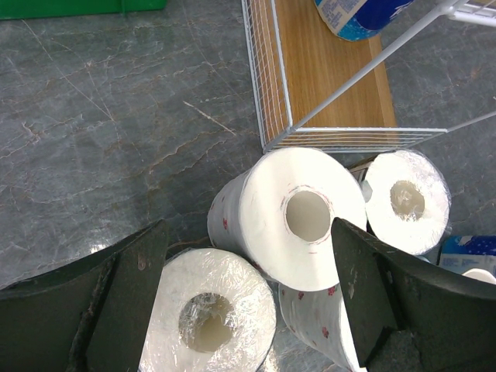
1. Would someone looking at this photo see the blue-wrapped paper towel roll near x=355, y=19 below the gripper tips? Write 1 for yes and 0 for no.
0
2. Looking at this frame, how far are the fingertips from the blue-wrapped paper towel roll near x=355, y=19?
~13.2 in
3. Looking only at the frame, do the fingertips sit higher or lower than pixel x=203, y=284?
higher
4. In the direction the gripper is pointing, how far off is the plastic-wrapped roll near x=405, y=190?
~3.7 in
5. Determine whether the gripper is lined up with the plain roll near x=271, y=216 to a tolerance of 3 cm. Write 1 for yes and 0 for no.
0
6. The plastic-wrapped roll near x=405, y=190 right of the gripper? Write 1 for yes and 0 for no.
1
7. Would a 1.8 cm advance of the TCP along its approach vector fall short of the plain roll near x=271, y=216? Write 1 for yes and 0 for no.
1
